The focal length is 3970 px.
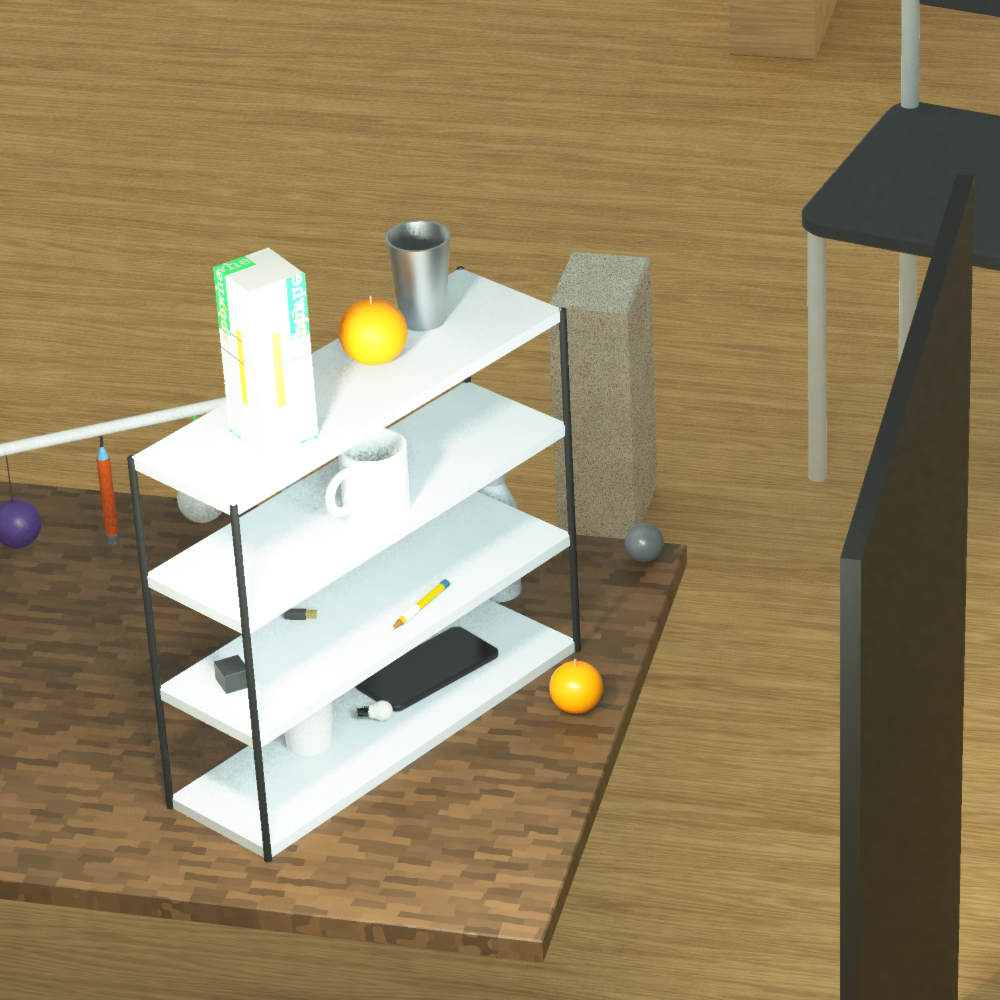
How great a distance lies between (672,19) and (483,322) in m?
3.308

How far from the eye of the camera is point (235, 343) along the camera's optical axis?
4.031 meters

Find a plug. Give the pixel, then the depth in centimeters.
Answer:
(300,613), 432.9 centimeters

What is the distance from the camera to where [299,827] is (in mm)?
4260

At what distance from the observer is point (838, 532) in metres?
5.976

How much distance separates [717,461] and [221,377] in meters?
0.852

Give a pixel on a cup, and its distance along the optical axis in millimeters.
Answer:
(420, 271), 4225 millimeters

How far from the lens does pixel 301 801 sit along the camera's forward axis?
14.104 ft

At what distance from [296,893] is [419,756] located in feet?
0.875

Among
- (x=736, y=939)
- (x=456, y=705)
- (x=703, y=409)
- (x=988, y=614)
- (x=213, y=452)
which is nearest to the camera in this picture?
(x=213, y=452)

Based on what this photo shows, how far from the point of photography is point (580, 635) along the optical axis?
14.980 ft

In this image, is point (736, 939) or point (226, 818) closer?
point (226, 818)

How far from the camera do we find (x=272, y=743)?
4.392 metres

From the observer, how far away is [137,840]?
168.34 inches

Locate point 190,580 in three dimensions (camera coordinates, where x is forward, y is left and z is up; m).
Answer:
(4.148, 0.323, -0.084)

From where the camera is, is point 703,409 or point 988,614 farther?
point 703,409

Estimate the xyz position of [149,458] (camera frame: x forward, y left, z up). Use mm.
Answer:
(4080, 360, 43)

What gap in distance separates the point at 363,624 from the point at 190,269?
2522 mm

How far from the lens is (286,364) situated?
403.2 cm
